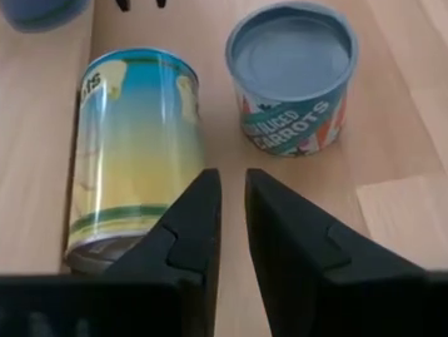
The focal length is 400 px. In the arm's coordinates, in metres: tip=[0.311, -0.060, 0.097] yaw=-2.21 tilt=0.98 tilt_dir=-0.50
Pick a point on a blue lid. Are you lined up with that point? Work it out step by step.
Blue lid: pixel (292, 45)
Spot straight below the gripper: (270, 286)
Offset right in the picture ≈ 0.026 m
Offset up in the picture ≈ 0.106 m
Picture right, in the arm's axes = (cos(yaw), sin(yaw)) = (cos(-2.21), sin(-2.21)) = (-0.597, -0.803)
Picture up, in the arm's axes = (-sin(yaw), cos(yaw)) = (0.803, -0.597)
Move = offset right × picture right + offset up × picture up = 0.026 × (-0.597, -0.803) + 0.106 × (0.803, -0.597) = (0.070, -0.084) m
Target = tip + move = (0.311, -0.060) + (0.070, -0.084) = (0.381, -0.144) m
Length of the move = √(0.070² + (-0.084)²) = 0.109 m
Lined up (within 0.02 m)? 0.109 ≥ 0.02, so no
